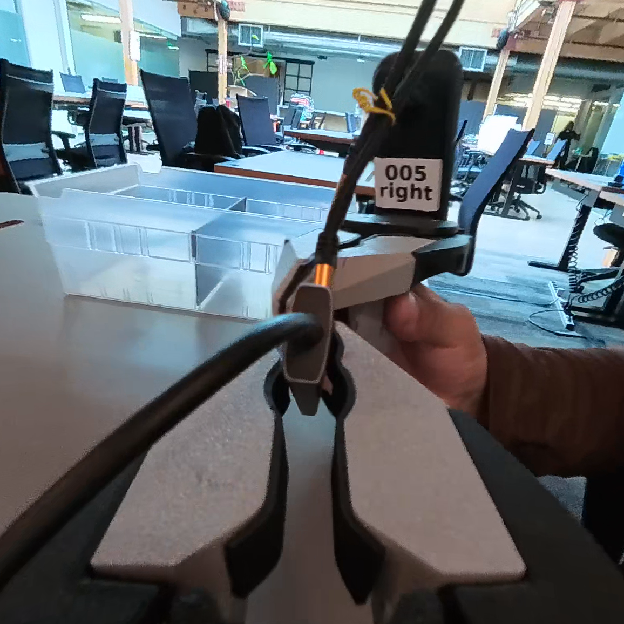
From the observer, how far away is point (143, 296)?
0.425 metres

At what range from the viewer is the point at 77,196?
0.382 metres

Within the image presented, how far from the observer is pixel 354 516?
0.223 ft

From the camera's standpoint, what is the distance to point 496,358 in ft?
0.996

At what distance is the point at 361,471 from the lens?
7.7cm

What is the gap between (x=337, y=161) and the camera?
249.1 cm

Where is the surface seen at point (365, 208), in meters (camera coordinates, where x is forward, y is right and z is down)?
(1.333, 0.158, -0.296)

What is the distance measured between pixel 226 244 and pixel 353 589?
11.55 inches

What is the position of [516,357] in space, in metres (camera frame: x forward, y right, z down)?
(0.313, 0.149, 0.034)

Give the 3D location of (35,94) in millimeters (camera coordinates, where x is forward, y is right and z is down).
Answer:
(2540, -1510, -1162)

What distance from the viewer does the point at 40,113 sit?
264.3cm

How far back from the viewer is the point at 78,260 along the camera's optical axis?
414mm

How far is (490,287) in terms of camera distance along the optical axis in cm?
320.5
